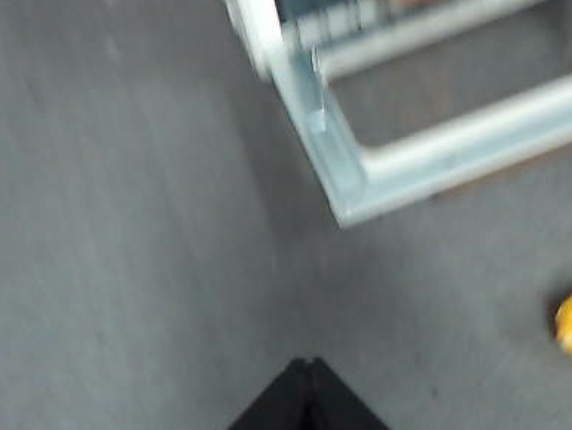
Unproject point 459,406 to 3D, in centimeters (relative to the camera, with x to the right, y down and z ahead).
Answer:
(11.1, 12.2, 42.3)

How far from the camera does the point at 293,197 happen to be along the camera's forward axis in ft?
1.69

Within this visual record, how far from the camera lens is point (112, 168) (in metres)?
0.55

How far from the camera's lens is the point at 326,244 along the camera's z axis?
0.49 metres

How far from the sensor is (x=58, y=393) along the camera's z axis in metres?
0.47

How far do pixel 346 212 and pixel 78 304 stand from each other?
21.3 centimetres

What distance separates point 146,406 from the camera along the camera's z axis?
0.46 metres

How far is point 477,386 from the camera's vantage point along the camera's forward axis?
42.7 centimetres

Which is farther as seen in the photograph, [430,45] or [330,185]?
[430,45]

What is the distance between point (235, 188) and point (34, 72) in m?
0.23

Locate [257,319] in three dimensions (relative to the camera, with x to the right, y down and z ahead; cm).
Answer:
(-2.0, 7.4, 47.4)

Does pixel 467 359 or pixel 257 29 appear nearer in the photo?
pixel 467 359

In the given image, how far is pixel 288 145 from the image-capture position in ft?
1.76

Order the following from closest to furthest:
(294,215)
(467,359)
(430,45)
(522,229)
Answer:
1. (467,359)
2. (522,229)
3. (294,215)
4. (430,45)

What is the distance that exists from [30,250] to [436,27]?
1.174 feet

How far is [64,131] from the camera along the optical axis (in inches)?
22.68

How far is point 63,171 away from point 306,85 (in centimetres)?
21.2

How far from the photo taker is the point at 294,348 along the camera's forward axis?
0.46m

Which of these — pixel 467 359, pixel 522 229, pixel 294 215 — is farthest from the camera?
pixel 294 215

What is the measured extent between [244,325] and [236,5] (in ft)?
0.75

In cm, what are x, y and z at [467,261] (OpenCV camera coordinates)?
(12.7, 3.2, 46.8)

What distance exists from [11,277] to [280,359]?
8.67 inches

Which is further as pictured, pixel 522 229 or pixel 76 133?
pixel 76 133
